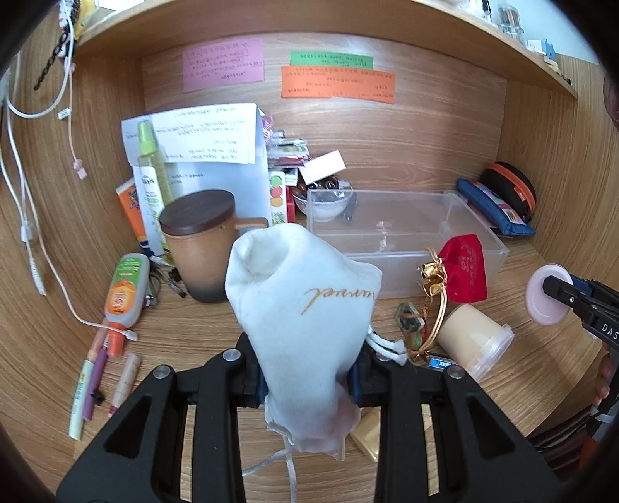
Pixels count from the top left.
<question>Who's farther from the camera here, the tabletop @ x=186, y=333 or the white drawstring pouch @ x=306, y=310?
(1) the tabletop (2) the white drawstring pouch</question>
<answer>(1) the tabletop</answer>
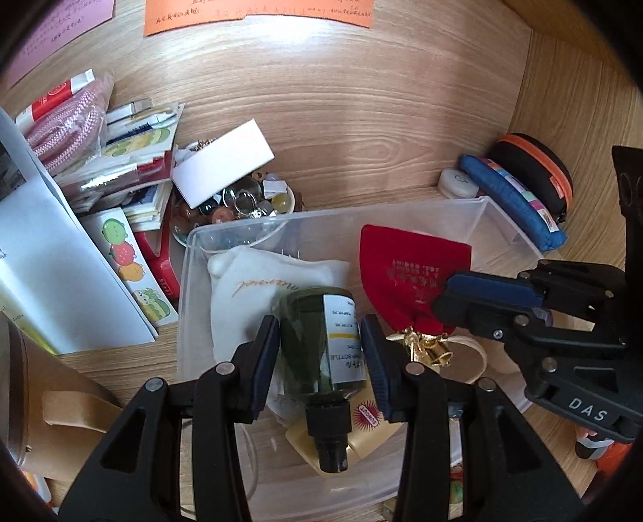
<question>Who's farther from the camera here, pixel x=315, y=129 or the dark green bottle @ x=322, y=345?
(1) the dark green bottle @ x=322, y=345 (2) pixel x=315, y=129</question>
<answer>(2) pixel x=315, y=129</answer>
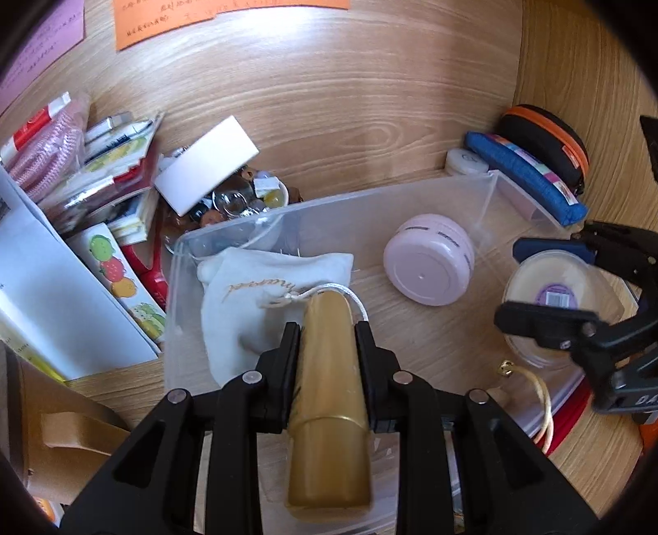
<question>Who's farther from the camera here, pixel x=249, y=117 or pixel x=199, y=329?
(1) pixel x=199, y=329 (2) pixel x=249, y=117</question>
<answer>(2) pixel x=249, y=117</answer>
